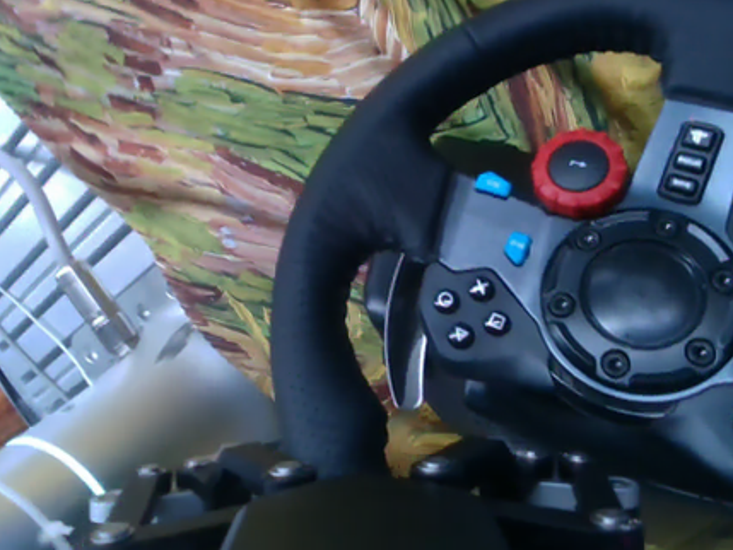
width of the red knob	3 centimetres.
camera range to the red knob	29 centimetres.
